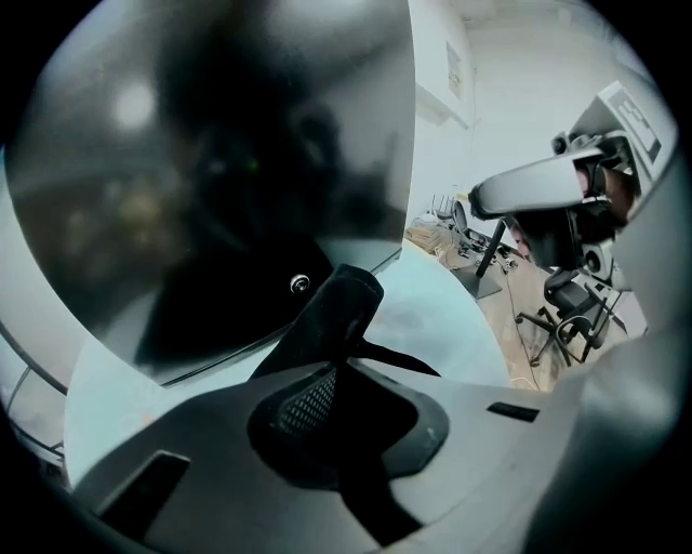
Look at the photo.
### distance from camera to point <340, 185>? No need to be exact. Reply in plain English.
The camera is 13 centimetres from point <340, 185>.

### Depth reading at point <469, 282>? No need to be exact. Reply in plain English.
Looks like 116 centimetres.

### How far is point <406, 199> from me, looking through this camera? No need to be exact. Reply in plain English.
Roughly 21 centimetres from the viewpoint.

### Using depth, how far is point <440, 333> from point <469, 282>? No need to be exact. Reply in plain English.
About 135 centimetres.

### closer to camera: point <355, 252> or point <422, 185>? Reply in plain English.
The closer one is point <355, 252>.

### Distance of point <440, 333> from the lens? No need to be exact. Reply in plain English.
Depth: 18 centimetres.

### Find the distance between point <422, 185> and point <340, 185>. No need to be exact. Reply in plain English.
The distance is about 164 centimetres.

